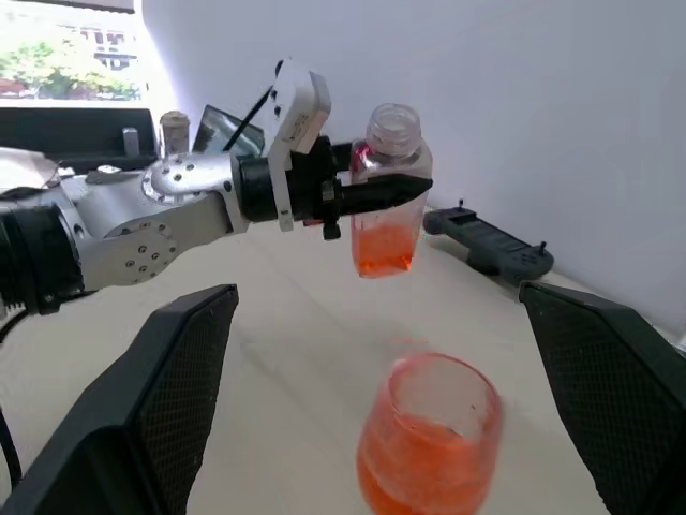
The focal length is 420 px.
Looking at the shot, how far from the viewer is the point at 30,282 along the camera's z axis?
248 millimetres

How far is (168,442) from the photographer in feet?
0.211

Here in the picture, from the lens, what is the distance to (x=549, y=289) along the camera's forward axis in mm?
93

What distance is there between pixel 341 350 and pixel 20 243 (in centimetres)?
31.4

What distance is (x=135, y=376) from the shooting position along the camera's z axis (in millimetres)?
63

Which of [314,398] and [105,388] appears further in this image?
[314,398]

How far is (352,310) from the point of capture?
53.5 centimetres

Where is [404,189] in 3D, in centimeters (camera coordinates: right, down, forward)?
(5.0, -5.1, 31.9)

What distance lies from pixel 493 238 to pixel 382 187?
383mm

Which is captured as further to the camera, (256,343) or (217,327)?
(256,343)

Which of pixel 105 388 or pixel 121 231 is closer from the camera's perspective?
pixel 105 388

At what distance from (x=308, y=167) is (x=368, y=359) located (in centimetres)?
24.0

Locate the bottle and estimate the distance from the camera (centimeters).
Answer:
(393,133), 29.9 centimeters

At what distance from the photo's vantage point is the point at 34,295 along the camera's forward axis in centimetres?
25.1

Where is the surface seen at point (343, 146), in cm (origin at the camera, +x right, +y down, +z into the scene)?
(0.4, -8.5, 32.6)

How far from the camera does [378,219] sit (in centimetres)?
34.5

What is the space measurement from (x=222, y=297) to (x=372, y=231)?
271 mm

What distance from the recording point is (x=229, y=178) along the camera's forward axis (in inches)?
11.72
